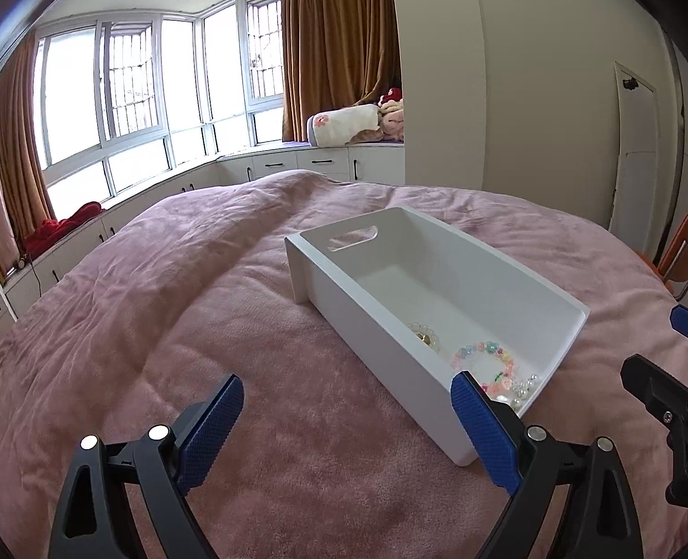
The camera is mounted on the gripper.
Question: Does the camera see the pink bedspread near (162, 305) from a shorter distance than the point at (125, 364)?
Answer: No

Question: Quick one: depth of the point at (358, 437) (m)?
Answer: 0.213 metres

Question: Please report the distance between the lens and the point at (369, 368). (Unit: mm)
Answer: 271 millimetres

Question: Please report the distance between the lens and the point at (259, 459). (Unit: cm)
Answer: 19.4 centimetres

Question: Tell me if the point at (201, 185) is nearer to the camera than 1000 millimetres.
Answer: No

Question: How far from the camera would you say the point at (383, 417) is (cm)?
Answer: 23.0 centimetres

